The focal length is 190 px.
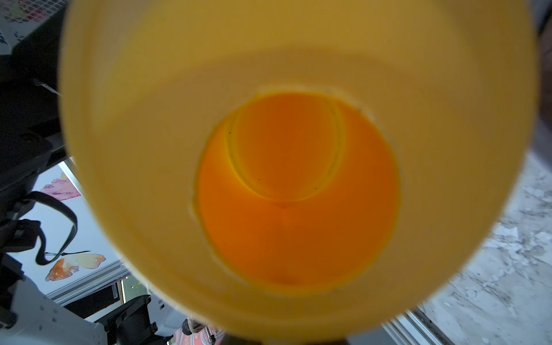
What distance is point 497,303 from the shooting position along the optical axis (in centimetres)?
21.0

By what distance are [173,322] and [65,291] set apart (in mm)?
454

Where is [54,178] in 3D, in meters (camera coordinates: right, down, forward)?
(-0.481, 0.014, 0.418)

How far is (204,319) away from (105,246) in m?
0.66

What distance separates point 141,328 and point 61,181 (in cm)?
36.2

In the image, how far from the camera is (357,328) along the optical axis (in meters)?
0.07

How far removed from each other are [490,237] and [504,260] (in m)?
0.02

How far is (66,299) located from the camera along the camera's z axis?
0.51m

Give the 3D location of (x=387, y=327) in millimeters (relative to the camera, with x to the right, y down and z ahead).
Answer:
(200, 261, 345)

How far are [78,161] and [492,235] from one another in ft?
1.07

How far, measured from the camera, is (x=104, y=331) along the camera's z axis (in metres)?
0.29

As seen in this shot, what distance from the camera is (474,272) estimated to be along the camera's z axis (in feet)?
0.71

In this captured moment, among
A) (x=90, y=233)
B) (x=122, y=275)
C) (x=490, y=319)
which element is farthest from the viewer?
(x=122, y=275)

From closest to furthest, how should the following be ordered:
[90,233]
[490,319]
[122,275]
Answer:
[490,319] < [90,233] < [122,275]

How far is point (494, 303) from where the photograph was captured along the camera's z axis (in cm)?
21.2

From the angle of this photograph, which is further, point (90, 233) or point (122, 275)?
point (122, 275)

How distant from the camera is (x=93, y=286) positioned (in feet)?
1.74

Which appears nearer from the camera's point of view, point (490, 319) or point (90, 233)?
point (490, 319)

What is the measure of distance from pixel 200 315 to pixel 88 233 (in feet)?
2.09

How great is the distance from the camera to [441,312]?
0.865 ft

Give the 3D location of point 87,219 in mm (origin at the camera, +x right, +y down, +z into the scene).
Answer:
(-472, 112, 483)

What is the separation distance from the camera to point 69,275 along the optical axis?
507mm
